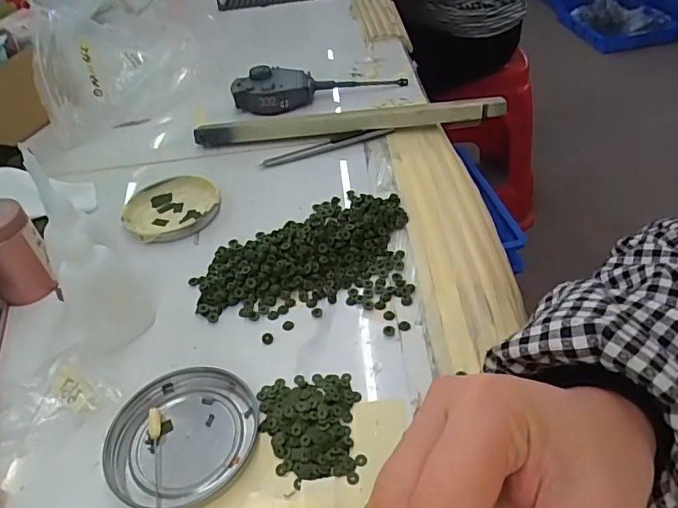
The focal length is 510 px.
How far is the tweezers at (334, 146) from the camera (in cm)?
48.7
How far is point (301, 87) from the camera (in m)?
0.550
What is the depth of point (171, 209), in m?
0.430
